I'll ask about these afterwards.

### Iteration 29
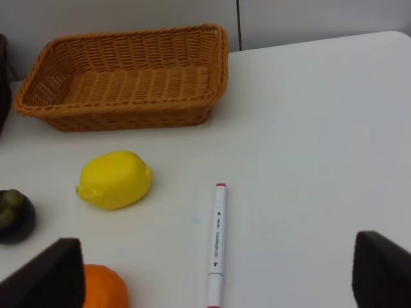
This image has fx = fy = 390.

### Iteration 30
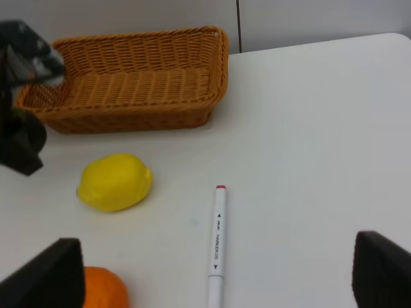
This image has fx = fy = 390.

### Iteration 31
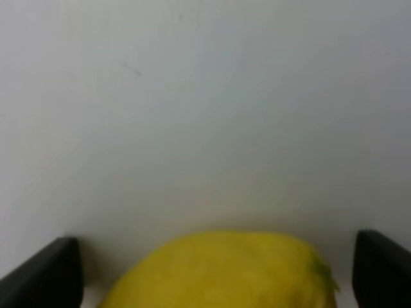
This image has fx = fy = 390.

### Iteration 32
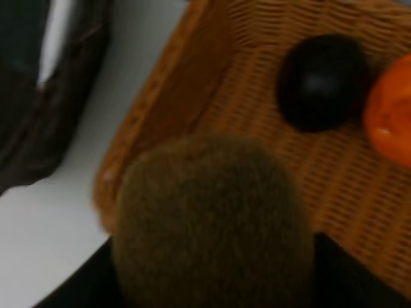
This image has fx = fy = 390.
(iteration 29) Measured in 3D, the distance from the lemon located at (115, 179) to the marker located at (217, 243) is 13.3 cm.
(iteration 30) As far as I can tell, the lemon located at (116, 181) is 43.5 cm from the camera.
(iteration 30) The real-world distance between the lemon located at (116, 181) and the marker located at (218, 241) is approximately 13.1 cm.
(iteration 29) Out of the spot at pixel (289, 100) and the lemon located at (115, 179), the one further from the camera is the spot at pixel (289, 100).
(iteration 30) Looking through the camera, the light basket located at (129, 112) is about 50.5 cm away.
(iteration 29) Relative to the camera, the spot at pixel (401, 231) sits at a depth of 40.8 cm.
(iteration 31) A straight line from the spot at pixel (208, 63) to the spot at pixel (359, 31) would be 4.0 cm long.
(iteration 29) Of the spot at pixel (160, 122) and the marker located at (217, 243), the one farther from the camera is the spot at pixel (160, 122).
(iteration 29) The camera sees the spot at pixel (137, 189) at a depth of 45.3 cm.
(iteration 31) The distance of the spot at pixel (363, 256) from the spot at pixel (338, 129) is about 3.8 cm.
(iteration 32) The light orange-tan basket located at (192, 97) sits 29.7 cm from the camera.
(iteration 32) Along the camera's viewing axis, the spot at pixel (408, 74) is 24.4 cm out.
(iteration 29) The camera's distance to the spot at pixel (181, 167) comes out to 50.9 cm.
